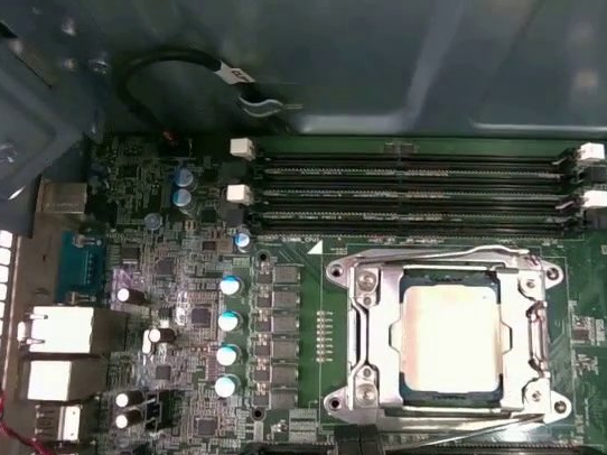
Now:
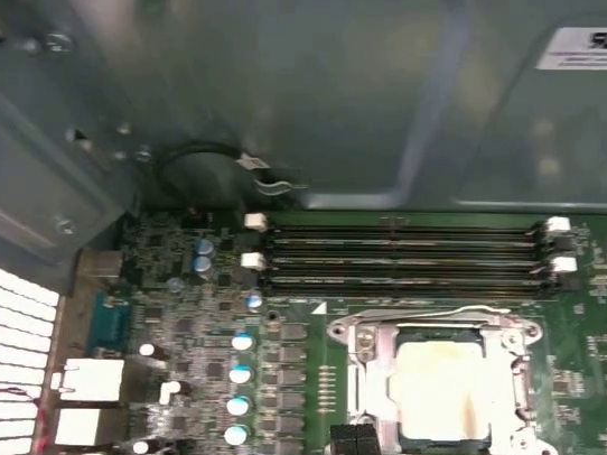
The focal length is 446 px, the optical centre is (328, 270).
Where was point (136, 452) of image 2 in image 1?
[117, 404]
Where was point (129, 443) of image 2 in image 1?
[110, 394]
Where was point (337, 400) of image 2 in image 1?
[335, 349]
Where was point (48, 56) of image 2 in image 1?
out of view
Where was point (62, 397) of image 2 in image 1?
[30, 349]
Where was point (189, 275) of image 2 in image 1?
[169, 210]
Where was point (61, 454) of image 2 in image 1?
[36, 407]
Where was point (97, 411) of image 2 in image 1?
[68, 364]
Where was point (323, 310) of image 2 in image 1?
[319, 250]
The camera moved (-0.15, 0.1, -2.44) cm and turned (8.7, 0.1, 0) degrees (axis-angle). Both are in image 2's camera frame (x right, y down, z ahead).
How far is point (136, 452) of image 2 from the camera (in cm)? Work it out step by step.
Same point in image 1: (117, 404)
Lens distortion: small
Corrected for the turn = (117, 404) rotated by (-8.7, -0.1, 0) degrees = (103, 482)
Disparity in x = 103 - 136 = -33 px
Pixels from centre = 103 - 328 = -225 px
Depth = (focal length * move right - pixels from centre * move ahead) / disparity = (446 * (-0.15) - (-225) * (-2.44)) / (-33) = (-66.9 - 549) / (-33) = -615.9 / (-33) = 18.7 cm
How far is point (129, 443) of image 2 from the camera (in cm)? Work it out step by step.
Same point in image 1: (110, 394)
Lens distortion: small
Corrected for the turn = (110, 394) rotated by (-8.7, -0.1, 0) degrees = (97, 471)
Disparity in x = 97 - 129 = -32 px
Pixels from centre = 97 - 328 = -231 px
Depth = (focal length * move right - pixels from centre * move ahead) / disparity = (446 * (-0.15) - (-231) * (-2.44)) / (-32) = (-66.9 - 563.64) / (-32) = -630.54 / (-32) = 19.7 cm
